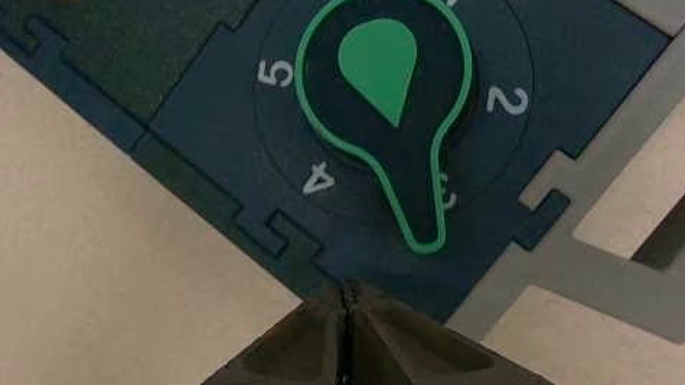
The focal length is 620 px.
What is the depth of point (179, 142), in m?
0.175
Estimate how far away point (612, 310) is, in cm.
15.0
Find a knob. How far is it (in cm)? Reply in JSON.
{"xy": [387, 98], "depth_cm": 14.0}
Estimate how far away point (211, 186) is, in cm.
17.2
